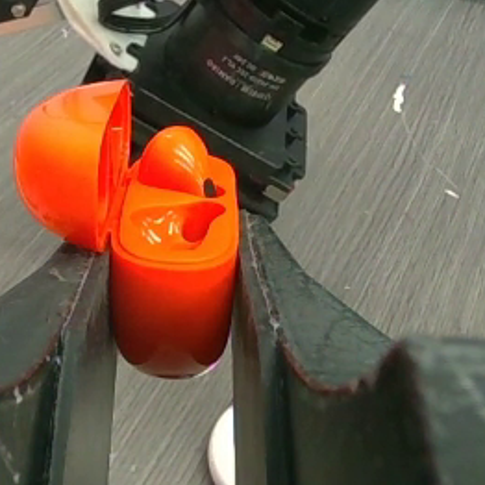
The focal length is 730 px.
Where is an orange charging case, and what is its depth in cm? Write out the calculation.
Pixel: (161, 213)
Opposite edges: (67, 91), (226, 338)
Span in the image = √((226 − 67)² + (338 − 91)²) = 294 px
True span ≈ 4.9 cm
Depth = focal length × true span / span in the image = 730 × 4.9 / 294 = 12.2 cm
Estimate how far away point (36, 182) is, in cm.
11.2
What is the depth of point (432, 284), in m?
0.37
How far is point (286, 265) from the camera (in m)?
0.11
